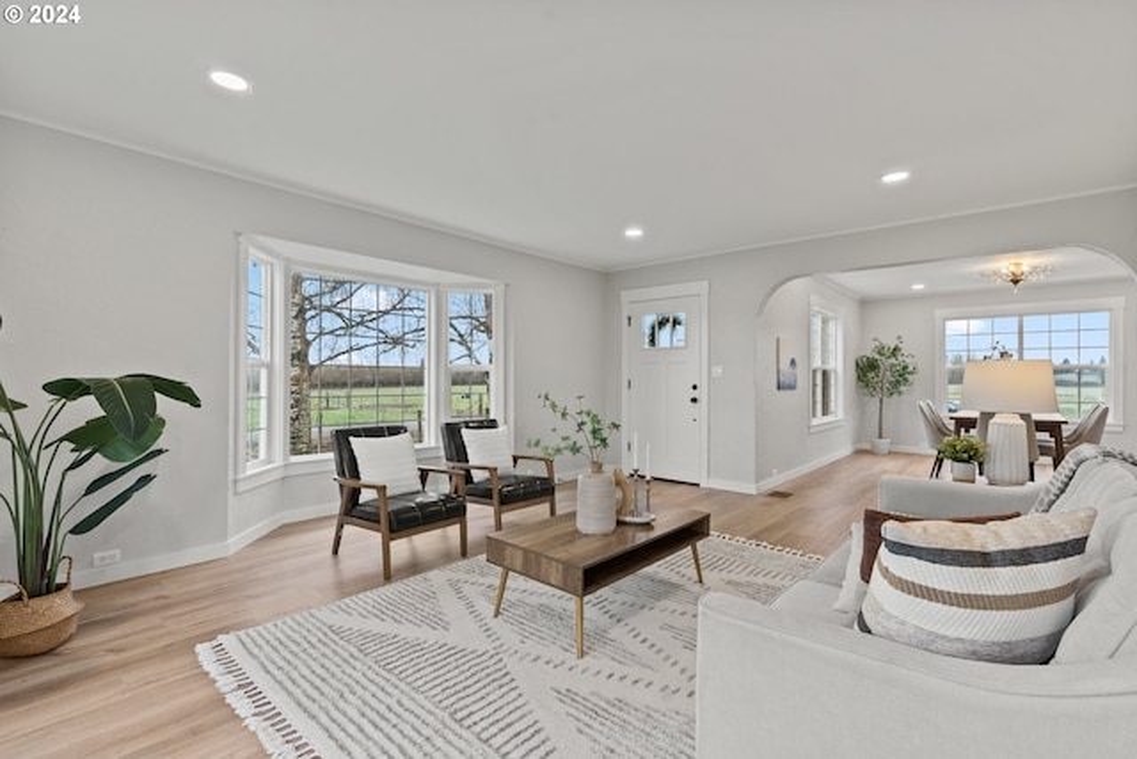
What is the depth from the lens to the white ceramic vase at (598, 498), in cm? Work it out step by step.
Edges: (596, 471), (596, 535)
Real size across the view: about 31.2 cm
Apparent size = 535 - 471 = 64 px
Focal length: about 530 px
Depth = focal length * real size / apparent size = 530 * 31.2 / 64 = 258.4 cm
